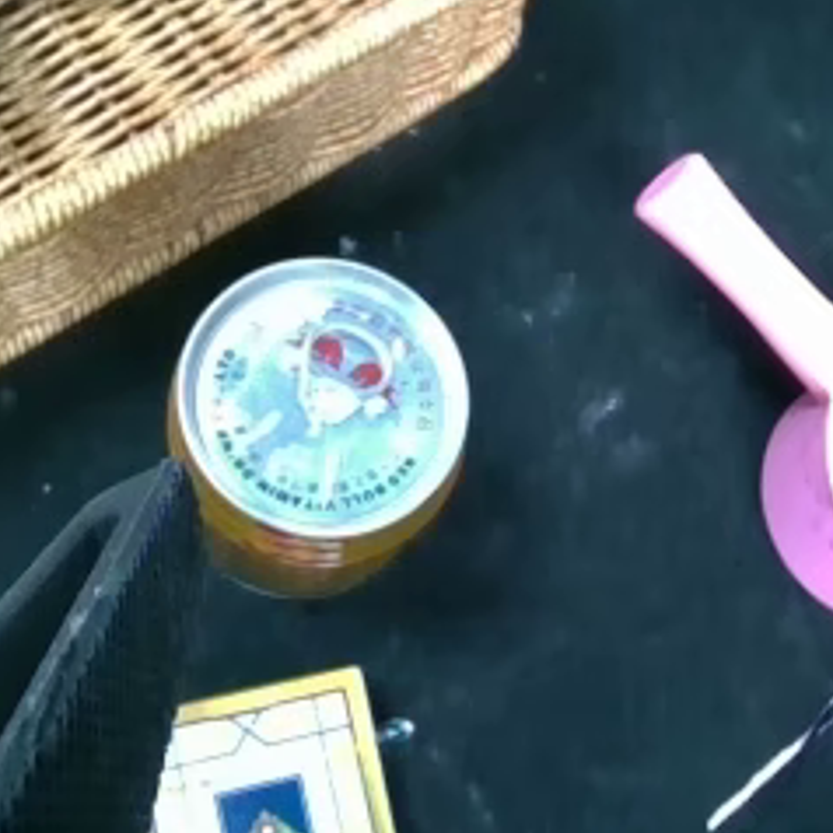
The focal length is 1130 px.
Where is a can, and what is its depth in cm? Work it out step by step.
Position in the image: (320, 397)
Edge pixels: (266, 267), (377, 570)
Size in pixels = sqrt((377 - 266)^2 + (570 - 267)^2) = 323 px
True size: about 6.8 cm
Distance from the camera = focal length * true size / size in pixels = 1130 * 6.8 / 323 = 23.8 cm
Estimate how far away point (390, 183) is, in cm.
33.5
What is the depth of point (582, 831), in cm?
31.5
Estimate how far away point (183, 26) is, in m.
0.322
